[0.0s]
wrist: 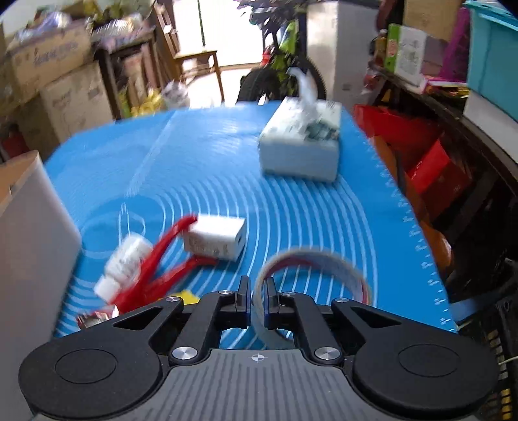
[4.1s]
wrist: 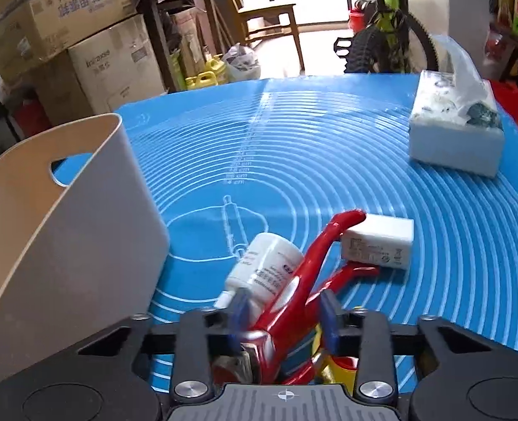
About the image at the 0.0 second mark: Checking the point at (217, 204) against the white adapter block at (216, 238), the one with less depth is the white adapter block at (216, 238).
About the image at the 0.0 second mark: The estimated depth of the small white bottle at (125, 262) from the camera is 16.9 cm.
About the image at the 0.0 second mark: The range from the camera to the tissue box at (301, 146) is 24.4 cm.
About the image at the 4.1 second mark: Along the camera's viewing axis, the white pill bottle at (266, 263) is 18.1 cm out.
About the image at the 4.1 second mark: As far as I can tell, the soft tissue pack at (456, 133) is 22.8 cm from the camera.
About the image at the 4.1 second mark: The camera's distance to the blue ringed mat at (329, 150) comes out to 31.3 cm.
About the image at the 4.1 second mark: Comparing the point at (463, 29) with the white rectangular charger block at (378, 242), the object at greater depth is the point at (463, 29).
